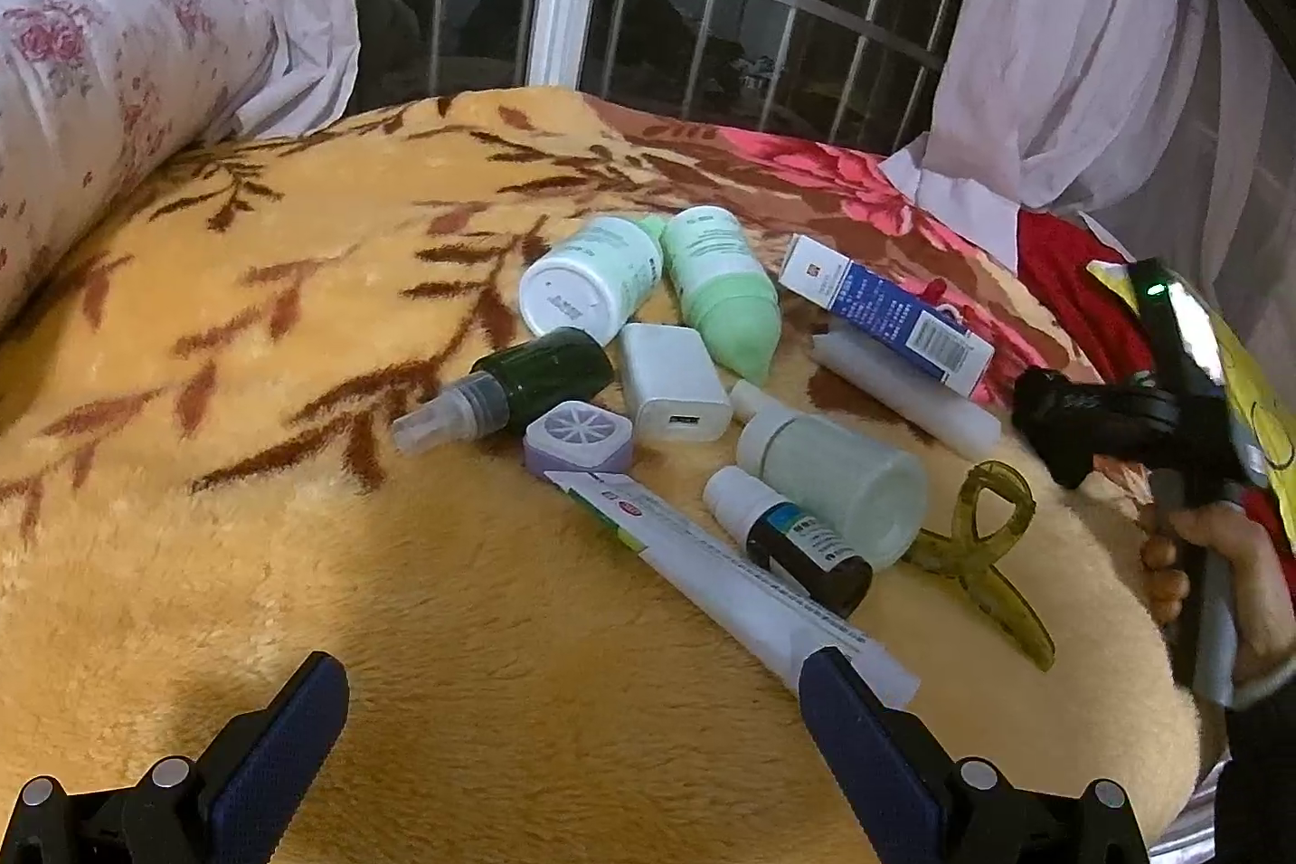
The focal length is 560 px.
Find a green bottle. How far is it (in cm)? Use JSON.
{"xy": [509, 388], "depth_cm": 19.5}
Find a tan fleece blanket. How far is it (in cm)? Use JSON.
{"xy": [574, 849], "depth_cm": 10.1}
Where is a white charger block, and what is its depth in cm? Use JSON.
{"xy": [675, 396], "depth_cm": 21.4}
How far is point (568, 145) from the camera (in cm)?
41.7
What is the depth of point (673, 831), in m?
0.105
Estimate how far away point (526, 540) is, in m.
0.159
